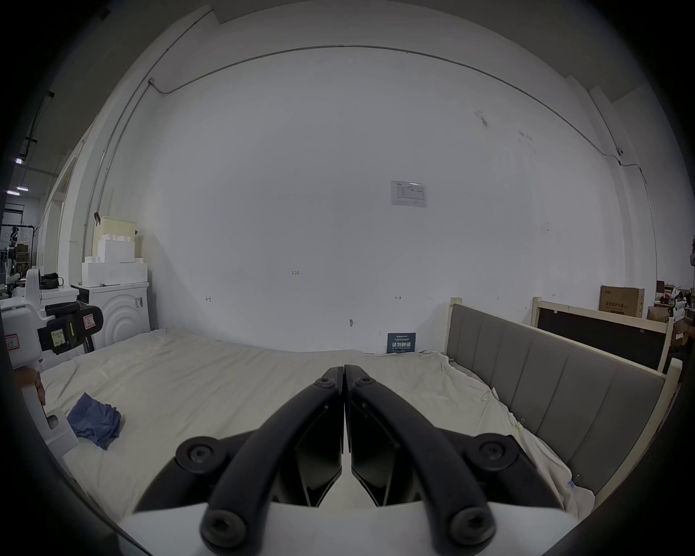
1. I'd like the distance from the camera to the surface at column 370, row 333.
118.5 centimetres
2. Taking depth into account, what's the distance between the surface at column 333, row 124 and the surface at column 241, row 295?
128.9 centimetres
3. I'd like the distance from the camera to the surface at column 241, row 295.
119.1 centimetres
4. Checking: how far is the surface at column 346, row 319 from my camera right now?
118.5 centimetres
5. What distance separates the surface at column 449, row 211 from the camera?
115.4 centimetres
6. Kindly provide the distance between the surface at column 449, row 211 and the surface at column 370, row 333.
90.3 centimetres
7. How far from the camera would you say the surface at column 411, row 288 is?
117.4 centimetres
